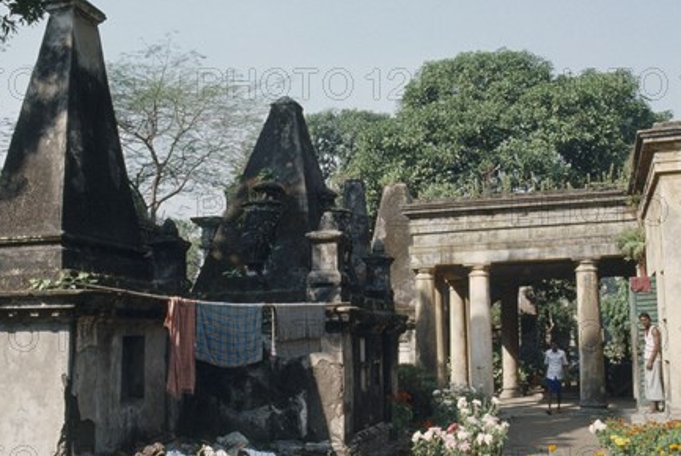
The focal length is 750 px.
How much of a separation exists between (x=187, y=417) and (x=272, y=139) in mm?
6167

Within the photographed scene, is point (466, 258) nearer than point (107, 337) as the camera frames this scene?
No

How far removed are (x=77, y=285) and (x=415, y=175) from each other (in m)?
26.6

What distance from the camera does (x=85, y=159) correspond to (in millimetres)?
11126

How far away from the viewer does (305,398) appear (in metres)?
12.9

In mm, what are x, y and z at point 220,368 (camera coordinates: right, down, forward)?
(-2086, 2460, 13107)

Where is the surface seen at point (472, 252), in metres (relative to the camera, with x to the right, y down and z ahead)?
(3.88, 0.72, 22.06)

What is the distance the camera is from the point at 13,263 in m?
10.5

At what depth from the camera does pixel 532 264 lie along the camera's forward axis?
23.2 meters

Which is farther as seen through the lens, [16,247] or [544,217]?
[544,217]

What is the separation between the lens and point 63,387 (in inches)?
367

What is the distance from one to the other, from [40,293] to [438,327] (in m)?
15.3

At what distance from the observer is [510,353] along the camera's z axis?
2797 cm

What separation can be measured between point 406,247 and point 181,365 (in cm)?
1802

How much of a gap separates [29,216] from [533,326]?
28.9 meters

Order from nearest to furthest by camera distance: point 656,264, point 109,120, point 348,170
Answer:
point 109,120 → point 656,264 → point 348,170

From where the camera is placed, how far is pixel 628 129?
117ft

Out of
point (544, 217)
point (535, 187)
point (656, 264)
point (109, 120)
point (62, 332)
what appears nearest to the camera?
point (62, 332)

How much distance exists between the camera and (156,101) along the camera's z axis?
31.4 meters

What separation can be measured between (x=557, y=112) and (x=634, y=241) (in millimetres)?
15703

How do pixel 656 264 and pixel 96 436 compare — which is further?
pixel 656 264

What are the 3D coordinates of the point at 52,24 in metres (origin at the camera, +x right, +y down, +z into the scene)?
(-4.31, -3.05, 11.47)

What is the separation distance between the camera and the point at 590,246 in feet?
69.4
